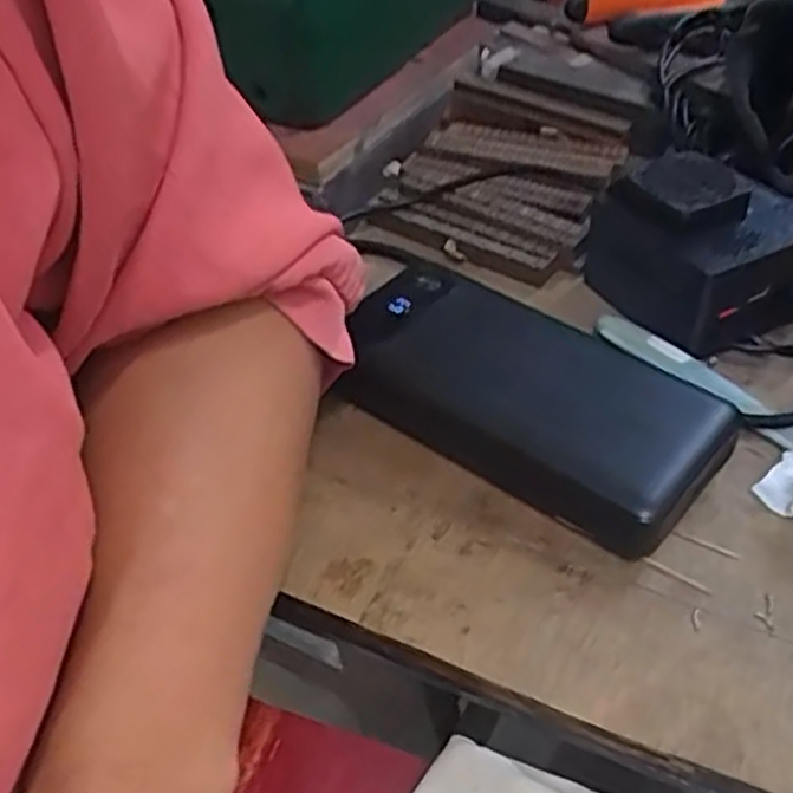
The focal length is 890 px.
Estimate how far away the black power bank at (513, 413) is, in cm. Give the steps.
Edge pixels: (350, 315), (701, 493)
Physical size ≈ 15.1 cm
Size in pixels = √((701 − 350)² + (493 − 315)²) = 394 px
Distance from the camera = focal length × physical size ÷ size in pixels = 890 × 15.1 ÷ 394 = 34.1 cm
